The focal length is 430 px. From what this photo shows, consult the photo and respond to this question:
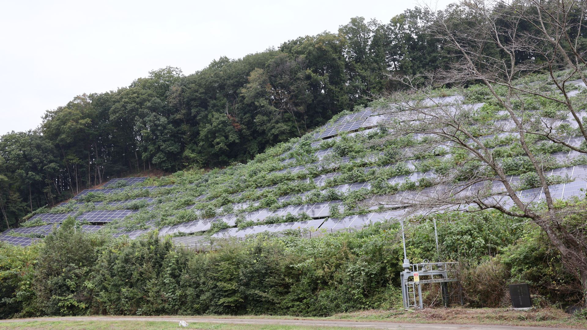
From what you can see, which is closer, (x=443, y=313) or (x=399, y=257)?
(x=443, y=313)

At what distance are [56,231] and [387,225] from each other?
1983 centimetres

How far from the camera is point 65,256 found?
24.8m

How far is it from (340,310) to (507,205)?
27.8 ft

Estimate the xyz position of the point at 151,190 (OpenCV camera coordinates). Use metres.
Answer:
(-16.10, 2.86, 48.81)

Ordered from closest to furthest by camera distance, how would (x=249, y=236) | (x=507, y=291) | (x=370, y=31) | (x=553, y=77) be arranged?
(x=553, y=77)
(x=507, y=291)
(x=249, y=236)
(x=370, y=31)

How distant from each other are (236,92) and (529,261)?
48216 mm

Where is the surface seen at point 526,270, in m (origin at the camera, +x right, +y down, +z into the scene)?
(7.38, 3.35, 13.66)

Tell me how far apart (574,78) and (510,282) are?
2971cm

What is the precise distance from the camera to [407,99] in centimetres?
1397

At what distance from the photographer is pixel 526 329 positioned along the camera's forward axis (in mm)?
10883

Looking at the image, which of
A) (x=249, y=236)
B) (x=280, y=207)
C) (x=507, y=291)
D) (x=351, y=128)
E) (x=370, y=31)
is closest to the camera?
(x=507, y=291)

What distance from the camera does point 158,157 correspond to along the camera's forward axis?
5697 centimetres

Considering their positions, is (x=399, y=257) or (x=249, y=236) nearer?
(x=399, y=257)

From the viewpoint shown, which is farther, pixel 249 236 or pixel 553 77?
pixel 249 236

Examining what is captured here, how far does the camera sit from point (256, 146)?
51.8 meters

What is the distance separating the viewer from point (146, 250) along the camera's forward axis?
72.8ft

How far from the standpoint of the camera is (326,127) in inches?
1761

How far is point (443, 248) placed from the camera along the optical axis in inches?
635

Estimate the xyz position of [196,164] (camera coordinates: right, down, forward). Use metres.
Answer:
(-12.17, -0.02, 54.16)

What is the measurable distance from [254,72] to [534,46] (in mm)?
42477

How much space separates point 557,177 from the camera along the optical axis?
2039cm

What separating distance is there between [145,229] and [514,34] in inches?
1163
